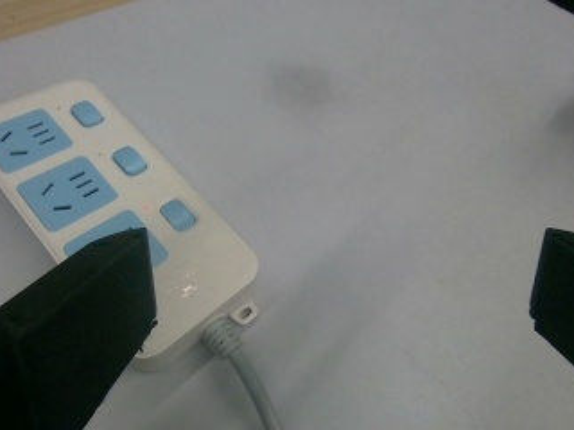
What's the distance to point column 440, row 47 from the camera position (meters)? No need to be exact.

about 0.37 meters

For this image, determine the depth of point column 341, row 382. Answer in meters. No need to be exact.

about 0.19 meters

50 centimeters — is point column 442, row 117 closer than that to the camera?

yes

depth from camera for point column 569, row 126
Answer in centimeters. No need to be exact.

about 34 centimeters

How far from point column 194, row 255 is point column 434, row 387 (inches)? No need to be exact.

about 6 inches

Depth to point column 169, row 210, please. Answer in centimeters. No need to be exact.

about 20 centimeters

